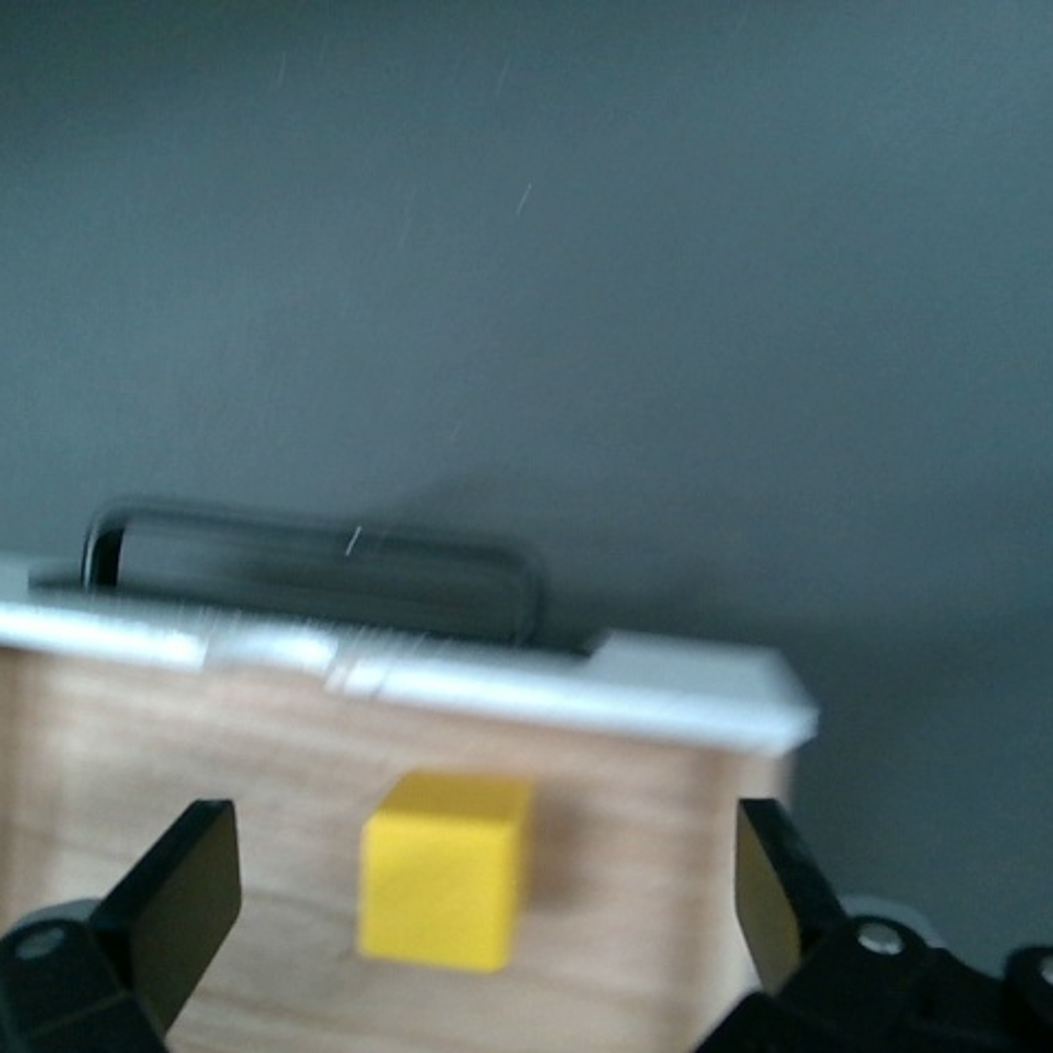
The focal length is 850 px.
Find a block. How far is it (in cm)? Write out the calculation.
Location: (448, 867)
Edge pixels: (436, 965), (450, 772)
Apparent size = √((450 - 436)² + (965 - 772)²) = 194 px
Actual size ≈ 6.4 cm
Distance = focal length · actual size / apparent size = 850 · 6.4 / 194 = 28.0 cm
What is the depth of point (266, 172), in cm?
40.3
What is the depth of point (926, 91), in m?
0.36
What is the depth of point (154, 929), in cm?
11.9
